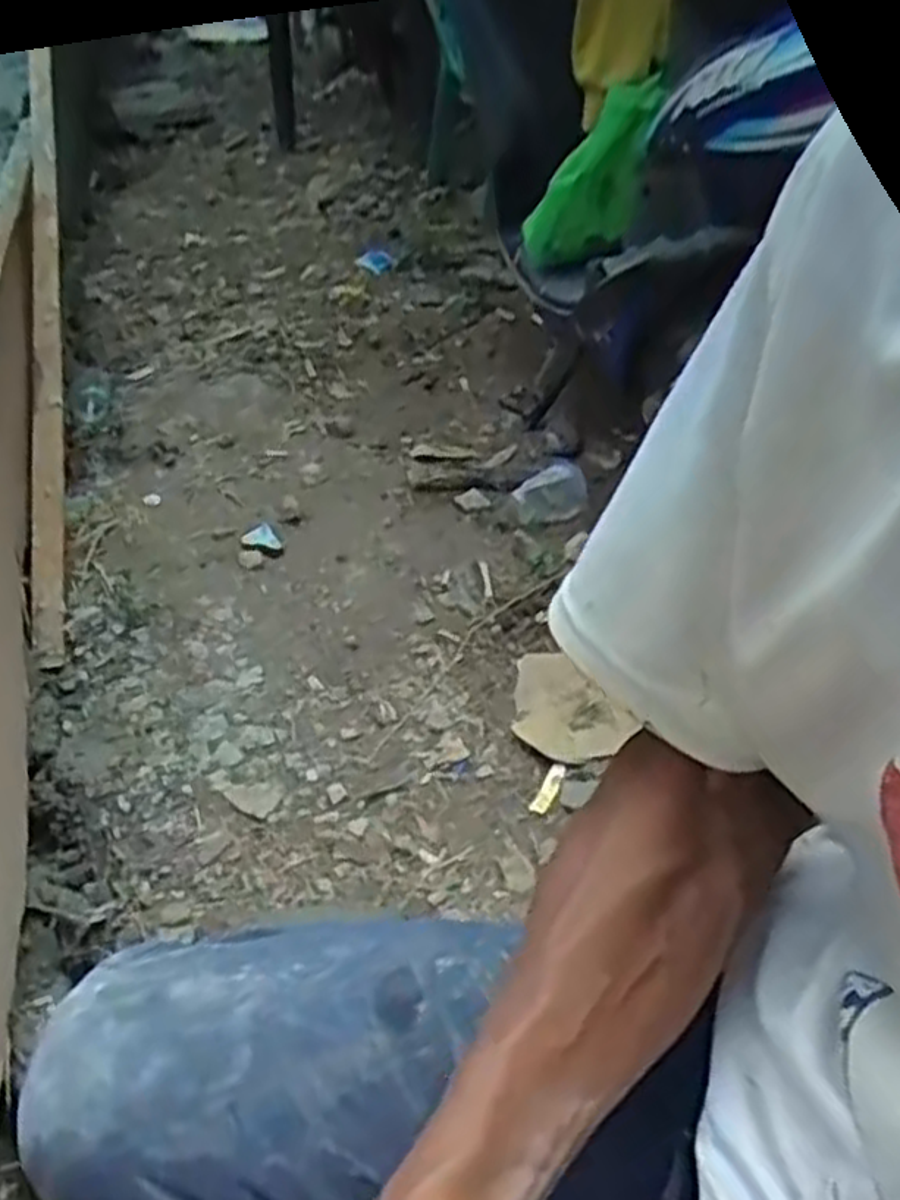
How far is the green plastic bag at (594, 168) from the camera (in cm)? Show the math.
Opposite edges: (662, 71), (538, 270)
True size ≈ 29.1 cm
Size in pixels = √((662 − 538)² + (270 − 71)²) = 234 px
Focal length ≈ 1020 px
Depth = focal length × true size / size in pixels = 1020 × 29.1 / 234 = 126.8 cm
